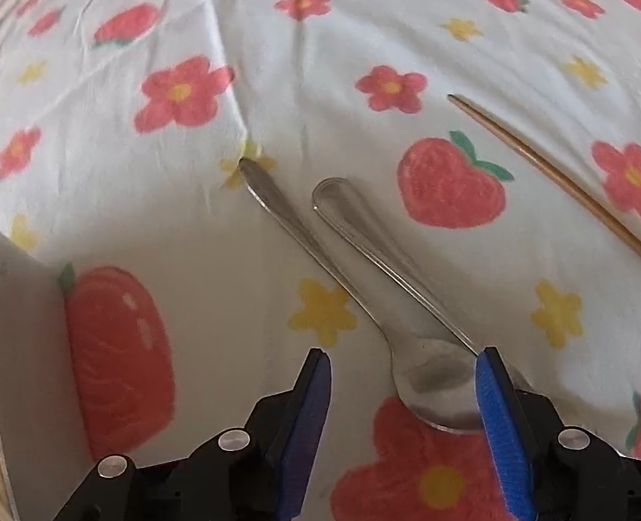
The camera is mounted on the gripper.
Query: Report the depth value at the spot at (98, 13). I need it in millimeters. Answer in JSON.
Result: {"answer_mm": 244}
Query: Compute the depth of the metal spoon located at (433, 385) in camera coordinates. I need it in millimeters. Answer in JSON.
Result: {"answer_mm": 140}
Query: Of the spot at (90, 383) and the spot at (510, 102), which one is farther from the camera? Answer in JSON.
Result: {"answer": "spot at (510, 102)"}
